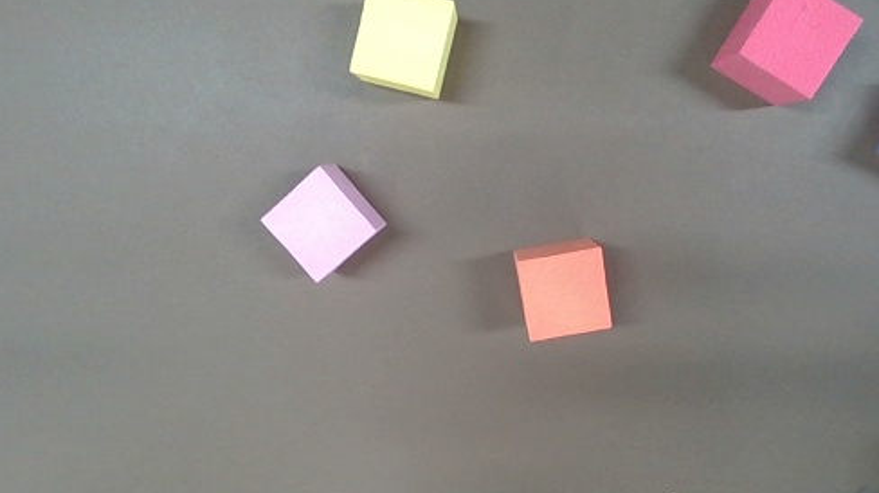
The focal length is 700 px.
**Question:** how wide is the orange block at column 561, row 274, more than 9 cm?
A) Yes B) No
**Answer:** B) No

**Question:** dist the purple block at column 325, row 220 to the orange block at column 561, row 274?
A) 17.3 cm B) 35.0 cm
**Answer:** A) 17.3 cm

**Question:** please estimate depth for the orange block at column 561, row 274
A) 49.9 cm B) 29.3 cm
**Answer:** A) 49.9 cm

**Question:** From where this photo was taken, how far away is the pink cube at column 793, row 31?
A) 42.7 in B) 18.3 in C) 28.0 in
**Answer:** B) 18.3 in

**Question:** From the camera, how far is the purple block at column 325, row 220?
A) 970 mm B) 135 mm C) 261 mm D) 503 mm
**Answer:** D) 503 mm

